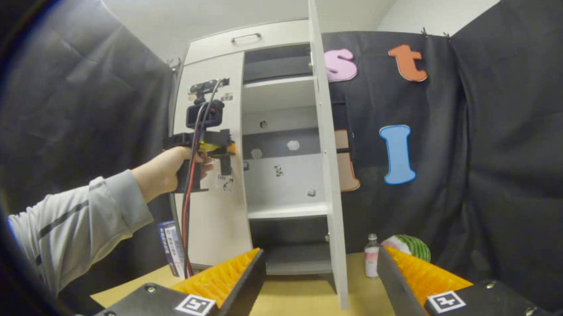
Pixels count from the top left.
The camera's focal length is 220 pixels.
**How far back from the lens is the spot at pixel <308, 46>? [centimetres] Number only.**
66.0

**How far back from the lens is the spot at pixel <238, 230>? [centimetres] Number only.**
59.8

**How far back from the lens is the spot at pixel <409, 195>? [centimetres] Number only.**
85.9

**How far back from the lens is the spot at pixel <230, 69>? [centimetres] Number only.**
64.5

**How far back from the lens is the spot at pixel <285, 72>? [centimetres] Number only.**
85.6

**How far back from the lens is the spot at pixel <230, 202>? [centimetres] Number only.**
60.5

